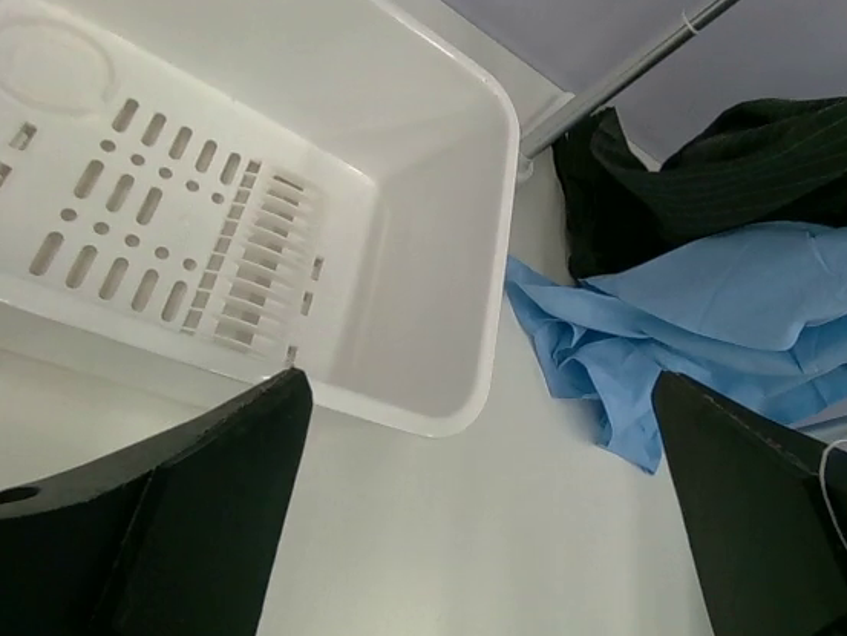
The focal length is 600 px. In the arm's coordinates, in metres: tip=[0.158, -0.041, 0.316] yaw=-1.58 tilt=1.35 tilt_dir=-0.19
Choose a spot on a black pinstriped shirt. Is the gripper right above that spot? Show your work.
Black pinstriped shirt: at (797, 163)
Spot straight below the gripper: (186, 489)
Error right in the image ≈ 0.278 m
Error up in the image ≈ 0.212 m
Image right, in the arm's axes = (cos(yaw), sin(yaw)) = (cos(-1.58), sin(-1.58)) = (-0.009, -1.000)
Image up, in the arm's axes = (-sin(yaw), cos(yaw)) = (1.000, -0.009)
Move = error right × image right + error up × image up = 0.278 × (-0.009, -1.000) + 0.212 × (1.000, -0.009) = (0.209, -0.280) m
Goal = tip + move = (0.158, -0.041) + (0.209, -0.280) = (0.367, -0.321) m
Distance to move = √(0.209² + (-0.280)²) = 0.349 m
Lined up (within 0.02 m)? 0.349 ≥ 0.02, so no
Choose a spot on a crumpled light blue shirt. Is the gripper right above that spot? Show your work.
Crumpled light blue shirt: at (766, 301)
Spot straight below the gripper: (186, 489)
Error right in the image ≈ 0.341 m
Error up in the image ≈ 0.150 m
Image right, in the arm's axes = (cos(yaw), sin(yaw)) = (cos(-1.58), sin(-1.58)) = (-0.009, -1.000)
Image up, in the arm's axes = (-sin(yaw), cos(yaw)) = (1.000, -0.009)
Move = error right × image right + error up × image up = 0.341 × (-0.009, -1.000) + 0.150 × (1.000, -0.009) = (0.147, -0.342) m
Goal = tip + move = (0.158, -0.041) + (0.147, -0.342) = (0.305, -0.383) m
Distance to move = √(0.147² + (-0.342)²) = 0.372 m
Lined up (within 0.02 m)? 0.372 ≥ 0.02, so no
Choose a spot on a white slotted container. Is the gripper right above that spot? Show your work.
White slotted container: at (444, 239)
Spot straight below the gripper: (186, 489)
Error right in the image ≈ 0.117 m
Error up in the image ≈ 0.176 m
Image right, in the arm's axes = (cos(yaw), sin(yaw)) = (cos(-1.58), sin(-1.58)) = (-0.009, -1.000)
Image up, in the arm's axes = (-sin(yaw), cos(yaw)) = (1.000, -0.009)
Move = error right × image right + error up × image up = 0.117 × (-0.009, -1.000) + 0.176 × (1.000, -0.009) = (0.175, -0.119) m
Goal = tip + move = (0.158, -0.041) + (0.175, -0.119) = (0.333, -0.160) m
Distance to move = √(0.175² + (-0.119)²) = 0.212 m
Lined up (within 0.02 m)? 0.212 ≥ 0.02, so no
